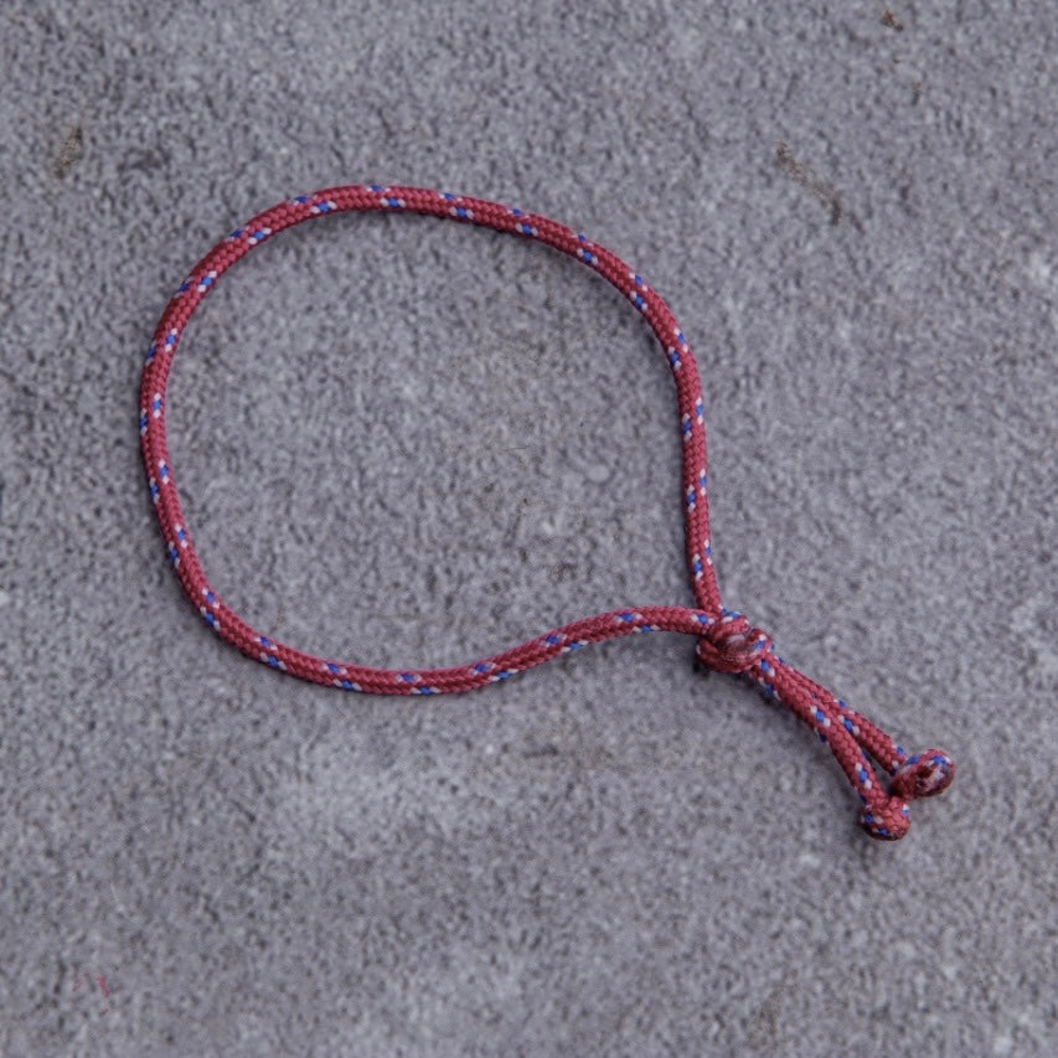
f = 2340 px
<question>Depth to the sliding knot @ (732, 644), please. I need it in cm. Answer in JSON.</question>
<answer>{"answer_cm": 31}</answer>
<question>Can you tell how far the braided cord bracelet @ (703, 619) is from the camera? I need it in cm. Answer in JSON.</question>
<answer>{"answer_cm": 31}</answer>
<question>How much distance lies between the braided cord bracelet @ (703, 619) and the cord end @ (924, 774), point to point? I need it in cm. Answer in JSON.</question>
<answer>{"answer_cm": 4}</answer>
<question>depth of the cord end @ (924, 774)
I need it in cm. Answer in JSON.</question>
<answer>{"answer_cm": 31}</answer>
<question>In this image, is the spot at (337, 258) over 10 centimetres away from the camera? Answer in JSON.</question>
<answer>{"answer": true}</answer>
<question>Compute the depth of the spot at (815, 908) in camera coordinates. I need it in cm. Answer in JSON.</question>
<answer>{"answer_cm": 32}</answer>
